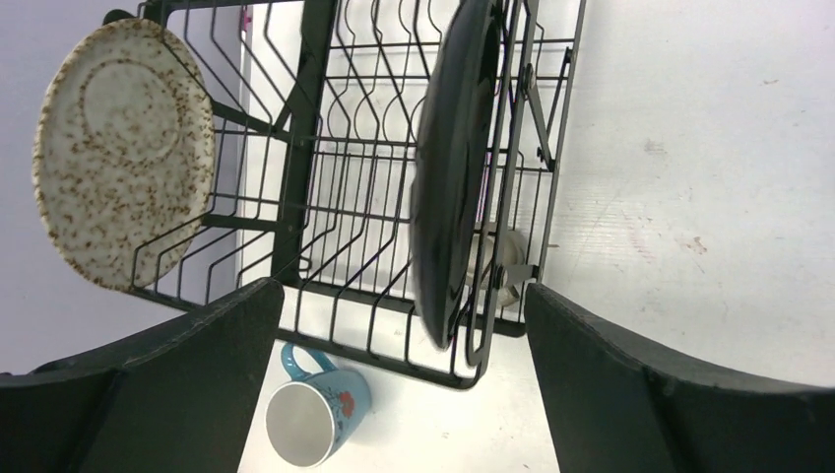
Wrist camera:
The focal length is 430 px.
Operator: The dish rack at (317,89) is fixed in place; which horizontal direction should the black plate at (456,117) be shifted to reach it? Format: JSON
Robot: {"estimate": "left"}
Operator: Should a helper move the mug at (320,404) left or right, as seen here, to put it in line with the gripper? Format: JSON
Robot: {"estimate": "right"}
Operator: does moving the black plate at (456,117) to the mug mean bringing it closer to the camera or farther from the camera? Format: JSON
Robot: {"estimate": "farther"}
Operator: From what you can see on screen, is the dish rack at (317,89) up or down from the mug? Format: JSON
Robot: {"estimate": "up"}
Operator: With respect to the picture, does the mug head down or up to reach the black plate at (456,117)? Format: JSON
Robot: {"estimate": "up"}
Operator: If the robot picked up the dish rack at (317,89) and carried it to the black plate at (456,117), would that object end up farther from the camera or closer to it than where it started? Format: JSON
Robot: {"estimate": "closer"}
